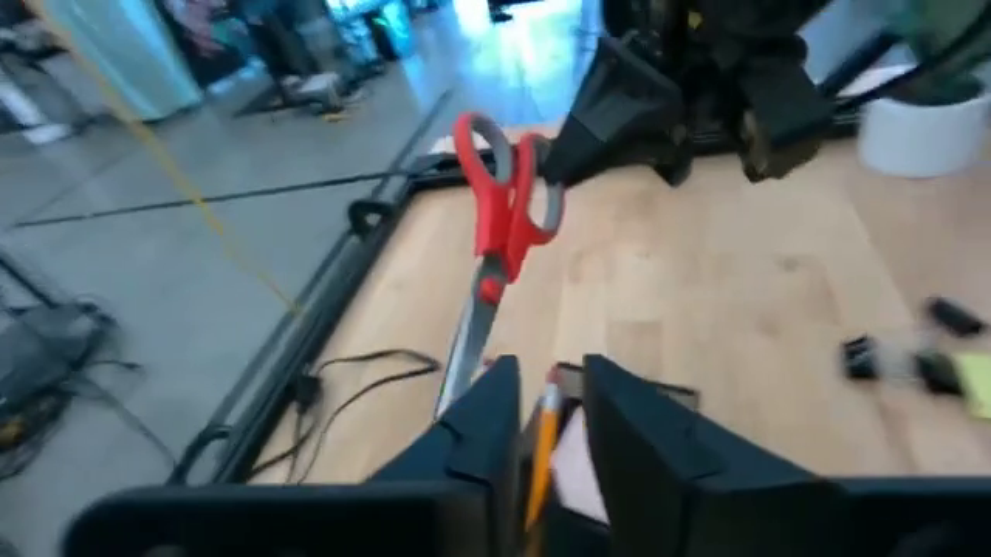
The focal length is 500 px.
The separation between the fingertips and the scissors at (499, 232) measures 0.125 meters.
